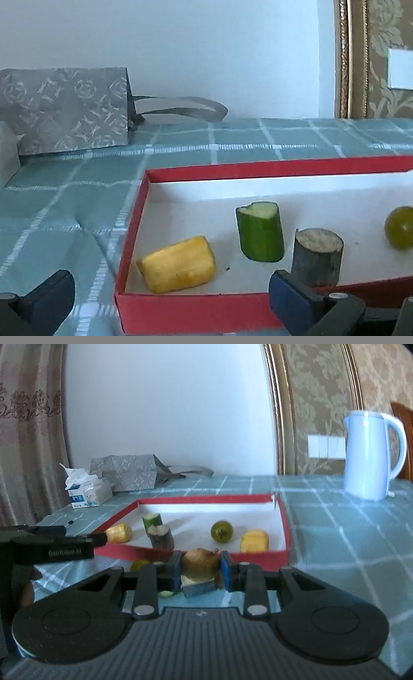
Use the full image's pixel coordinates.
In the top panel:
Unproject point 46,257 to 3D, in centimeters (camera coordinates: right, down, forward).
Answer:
(-13.1, 7.3, 27.3)

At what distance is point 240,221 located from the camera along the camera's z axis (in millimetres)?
264

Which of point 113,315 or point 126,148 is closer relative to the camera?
point 113,315

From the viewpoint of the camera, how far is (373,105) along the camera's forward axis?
2.458 feet

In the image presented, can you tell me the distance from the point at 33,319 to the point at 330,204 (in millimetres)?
305

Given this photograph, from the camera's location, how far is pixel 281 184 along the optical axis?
0.367 metres

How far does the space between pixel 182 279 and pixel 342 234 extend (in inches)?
5.79

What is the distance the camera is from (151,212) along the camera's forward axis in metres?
0.335

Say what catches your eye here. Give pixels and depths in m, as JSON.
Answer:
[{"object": "dark stump", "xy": [318, 256], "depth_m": 0.219}, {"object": "red box", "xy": [191, 315], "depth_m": 0.189}, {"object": "yellow chunk", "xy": [177, 264], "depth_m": 0.230}, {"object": "green round fruit", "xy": [406, 228], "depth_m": 0.256}]

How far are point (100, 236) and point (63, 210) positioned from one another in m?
0.073

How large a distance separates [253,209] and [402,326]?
193mm

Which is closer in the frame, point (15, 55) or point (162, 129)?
point (162, 129)

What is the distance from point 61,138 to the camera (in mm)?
503

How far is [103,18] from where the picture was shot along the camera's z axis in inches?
29.20

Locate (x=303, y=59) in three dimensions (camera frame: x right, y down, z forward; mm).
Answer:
(227, -251, 798)

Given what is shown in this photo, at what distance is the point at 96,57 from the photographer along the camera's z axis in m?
0.770

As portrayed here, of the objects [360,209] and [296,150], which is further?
[296,150]

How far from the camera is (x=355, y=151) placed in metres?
0.500
